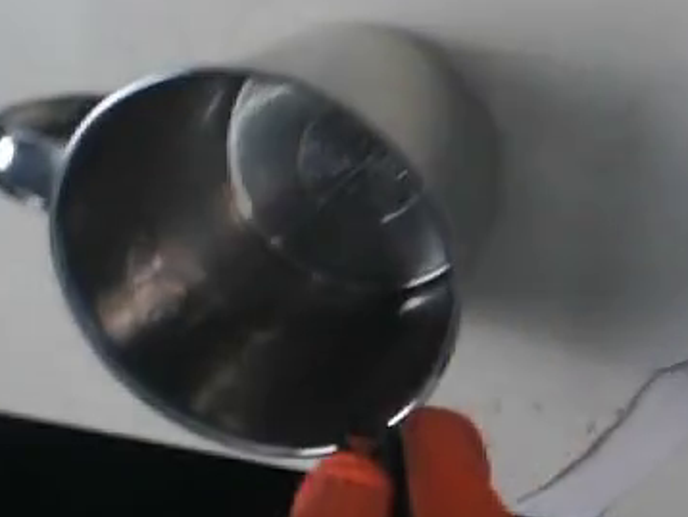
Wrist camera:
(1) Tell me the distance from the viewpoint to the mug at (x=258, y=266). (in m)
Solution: Approximately 0.25 metres
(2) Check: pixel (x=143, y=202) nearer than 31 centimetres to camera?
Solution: Yes
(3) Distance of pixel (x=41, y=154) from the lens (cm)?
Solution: Approximately 20 centimetres
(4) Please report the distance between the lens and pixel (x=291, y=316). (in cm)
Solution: Approximately 24 centimetres
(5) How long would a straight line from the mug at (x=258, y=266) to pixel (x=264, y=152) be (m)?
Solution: Approximately 0.03 metres
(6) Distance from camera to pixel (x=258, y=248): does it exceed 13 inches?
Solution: No
